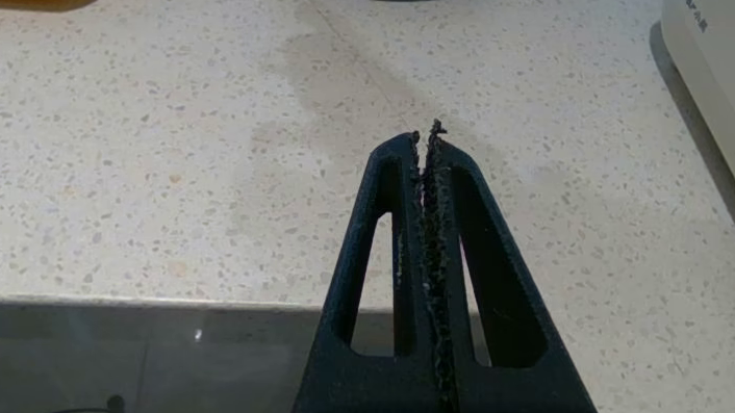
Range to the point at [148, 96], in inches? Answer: about 12.7 in
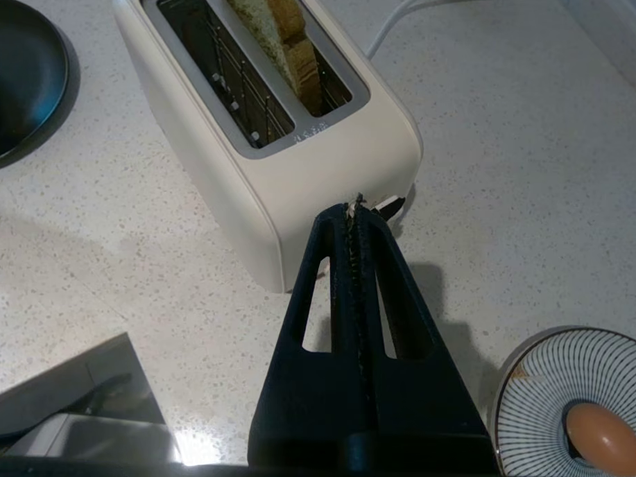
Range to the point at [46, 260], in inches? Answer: about 15.3 in
